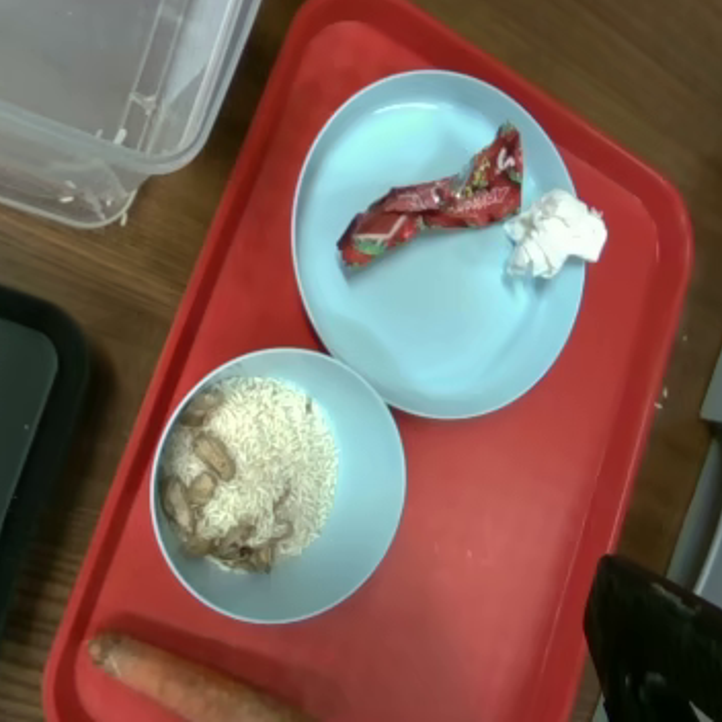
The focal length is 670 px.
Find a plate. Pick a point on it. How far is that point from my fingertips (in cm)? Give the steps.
Where the fingertips would meet: at (263, 590), depth ≈ 9.5 cm
Plate: at (448, 331), depth ≈ 37.1 cm
Ahead = object depth - fingertip depth = 37.1 - 9.5 = 27.6 cm
Right of the fingertips ≈ 10.0 cm
Down from the fingertips ≈ -4.7 cm
Distance = sqrt(ahead^2 + right^2 + down^2) = sqrt(27.6^2 + 10.0^2 + (-4.7)^2) = 29.7 cm
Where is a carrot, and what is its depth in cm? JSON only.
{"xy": [183, 688], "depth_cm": 29.6}
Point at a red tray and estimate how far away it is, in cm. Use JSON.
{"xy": [448, 647], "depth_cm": 37.3}
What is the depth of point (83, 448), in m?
0.305
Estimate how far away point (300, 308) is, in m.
0.343
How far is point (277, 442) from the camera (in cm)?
32.0
